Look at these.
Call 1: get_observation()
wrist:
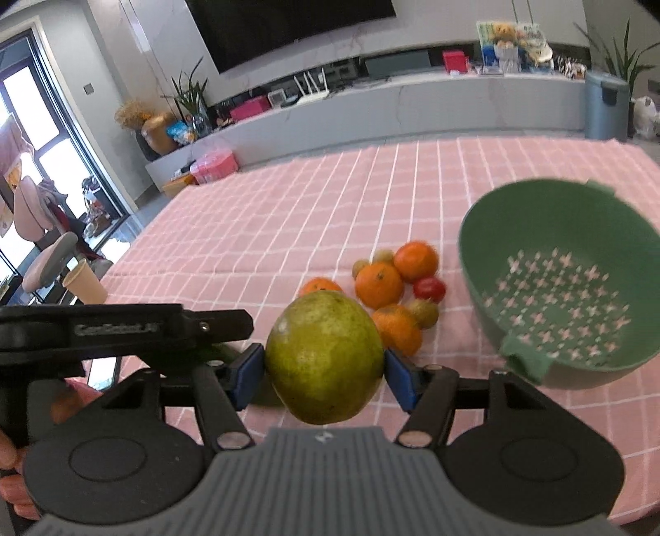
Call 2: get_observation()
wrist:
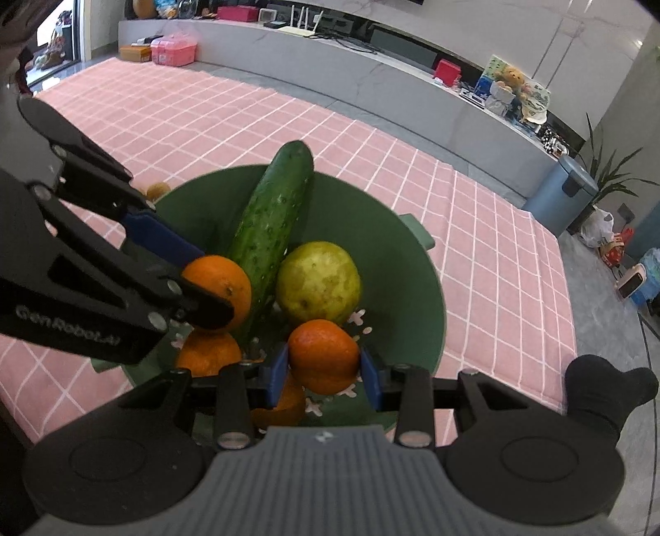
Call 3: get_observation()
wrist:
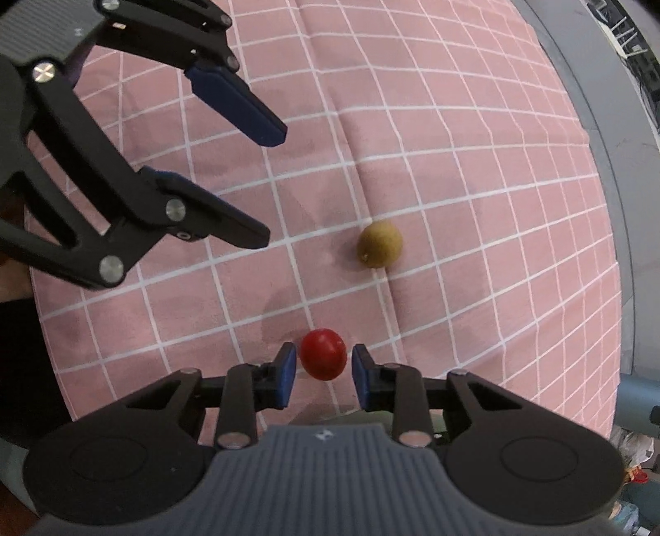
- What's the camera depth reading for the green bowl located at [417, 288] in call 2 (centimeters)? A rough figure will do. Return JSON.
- {"answer_cm": 20}
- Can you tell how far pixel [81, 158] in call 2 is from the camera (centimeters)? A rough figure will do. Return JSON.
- {"answer_cm": 11}
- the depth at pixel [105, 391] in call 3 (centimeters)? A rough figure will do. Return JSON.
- {"answer_cm": 15}
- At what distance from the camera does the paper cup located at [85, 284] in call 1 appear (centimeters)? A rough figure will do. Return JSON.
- {"answer_cm": 47}
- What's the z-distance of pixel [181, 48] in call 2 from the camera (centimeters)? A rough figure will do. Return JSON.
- {"answer_cm": 140}
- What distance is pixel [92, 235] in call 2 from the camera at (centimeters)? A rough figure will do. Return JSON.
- {"answer_cm": 8}
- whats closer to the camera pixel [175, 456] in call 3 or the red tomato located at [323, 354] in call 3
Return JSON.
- {"answer": "pixel [175, 456] in call 3"}
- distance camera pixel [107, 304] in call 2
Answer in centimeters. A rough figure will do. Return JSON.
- {"answer_cm": 7}
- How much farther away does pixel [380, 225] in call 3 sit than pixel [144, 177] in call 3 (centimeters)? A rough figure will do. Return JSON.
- {"answer_cm": 10}
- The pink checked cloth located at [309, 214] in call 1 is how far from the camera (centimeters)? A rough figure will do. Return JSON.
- {"answer_cm": 46}
